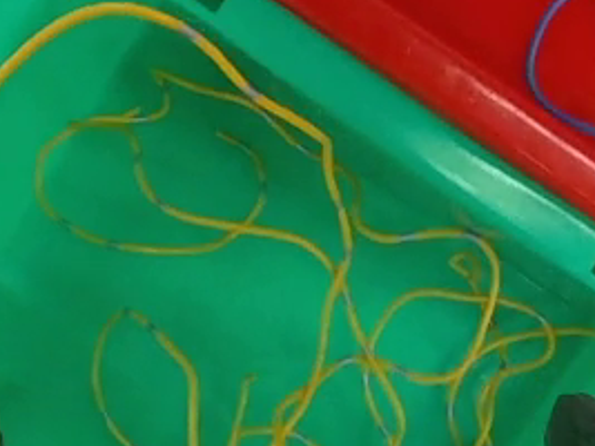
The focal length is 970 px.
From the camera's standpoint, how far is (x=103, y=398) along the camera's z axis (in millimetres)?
253

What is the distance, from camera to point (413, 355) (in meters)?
0.253

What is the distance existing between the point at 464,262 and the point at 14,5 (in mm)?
130

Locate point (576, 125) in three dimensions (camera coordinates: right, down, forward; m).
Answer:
(0.068, -0.024, 0.240)

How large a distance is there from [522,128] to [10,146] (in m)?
0.110

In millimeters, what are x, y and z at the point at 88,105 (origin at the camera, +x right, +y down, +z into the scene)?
(-52, -29, 243)

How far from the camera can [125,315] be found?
253mm

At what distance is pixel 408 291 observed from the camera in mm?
251

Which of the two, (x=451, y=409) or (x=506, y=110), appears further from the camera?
(x=451, y=409)

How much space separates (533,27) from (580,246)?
89mm

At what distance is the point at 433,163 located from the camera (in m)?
0.175

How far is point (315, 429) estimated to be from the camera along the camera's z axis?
25.3 cm

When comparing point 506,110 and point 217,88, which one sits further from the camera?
point 217,88

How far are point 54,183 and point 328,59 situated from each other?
10.3 cm

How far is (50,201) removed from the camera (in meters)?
0.250

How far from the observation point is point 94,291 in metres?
0.252

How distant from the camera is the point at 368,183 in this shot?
24.9 cm

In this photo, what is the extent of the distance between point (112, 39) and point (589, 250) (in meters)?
0.114

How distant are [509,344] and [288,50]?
0.112 meters

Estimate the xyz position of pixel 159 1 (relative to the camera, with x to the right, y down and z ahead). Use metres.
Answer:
(-0.026, -0.041, 0.182)
